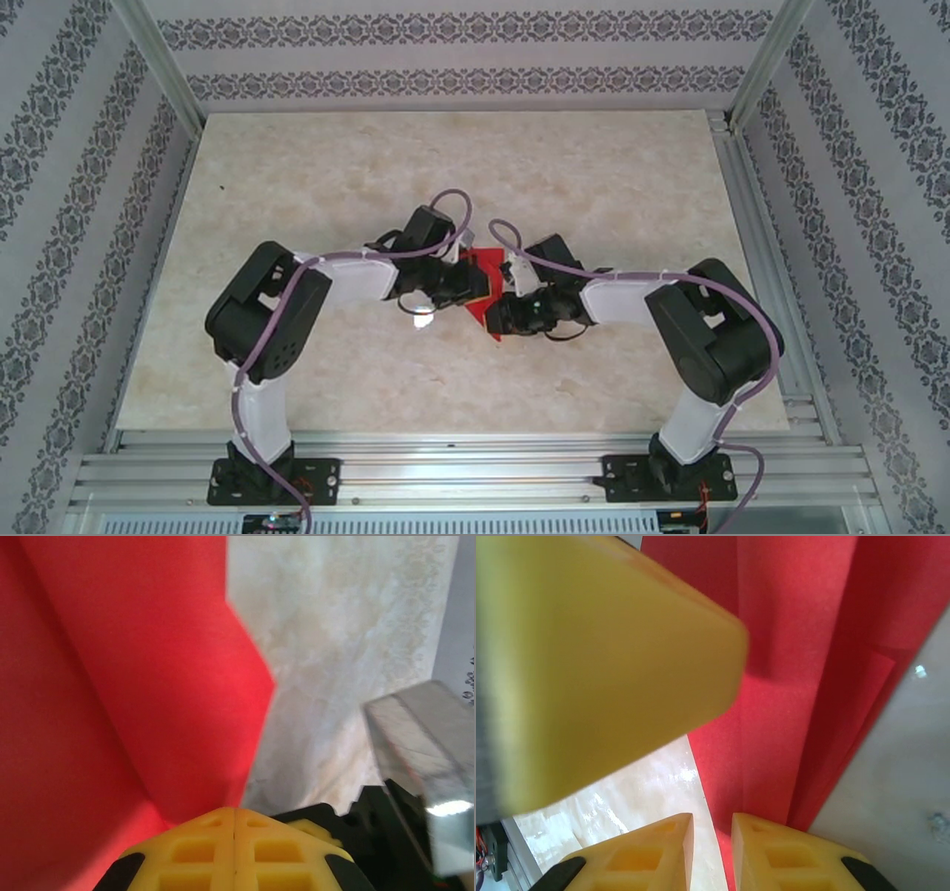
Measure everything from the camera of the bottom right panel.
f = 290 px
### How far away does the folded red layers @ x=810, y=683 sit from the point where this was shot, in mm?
73 millimeters

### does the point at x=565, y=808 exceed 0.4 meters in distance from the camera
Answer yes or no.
no

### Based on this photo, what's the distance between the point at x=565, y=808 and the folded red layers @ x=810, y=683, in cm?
18 centimeters

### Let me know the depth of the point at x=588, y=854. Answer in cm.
7 centimeters

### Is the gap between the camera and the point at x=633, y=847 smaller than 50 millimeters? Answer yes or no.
no

